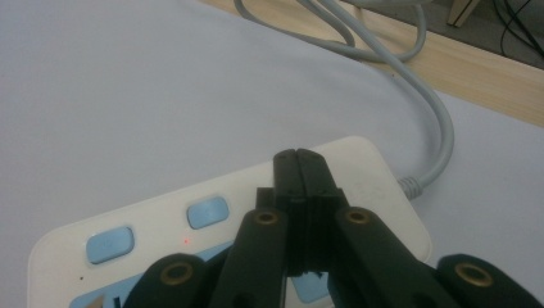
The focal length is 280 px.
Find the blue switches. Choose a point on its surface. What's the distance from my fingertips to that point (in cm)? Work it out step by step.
Where the fingertips would meet: at (293, 170), depth ~ 11.2 cm
Blue switches: at (209, 212), depth ~ 12.6 cm
Forward = object depth - fingertip depth = 12.6 - 11.2 = 1.4 cm
Right of the fingertips ~ -3.7 cm
Down from the fingertips ~ 2.0 cm
Total distance = sqrt(forward**2 + right**2 + down**2) = sqrt(1.4**2 + (-3.7)**2 + 2.0**2) = 4.4 cm
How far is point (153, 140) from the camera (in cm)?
17.6
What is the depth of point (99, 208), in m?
0.155
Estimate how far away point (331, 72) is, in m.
0.212
